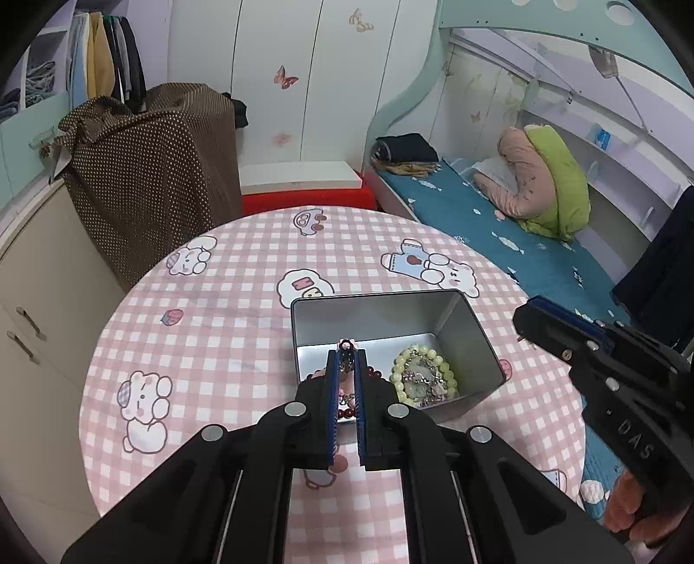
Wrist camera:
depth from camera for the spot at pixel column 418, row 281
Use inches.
Around 12.9 inches
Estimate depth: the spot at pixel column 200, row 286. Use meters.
Around 0.276 meters
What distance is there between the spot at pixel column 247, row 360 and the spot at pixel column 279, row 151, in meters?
Around 1.431 meters
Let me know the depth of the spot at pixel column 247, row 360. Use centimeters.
Around 22.6 centimeters
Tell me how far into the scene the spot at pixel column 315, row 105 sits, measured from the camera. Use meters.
Around 1.190 meters
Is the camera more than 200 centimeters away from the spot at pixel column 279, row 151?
No
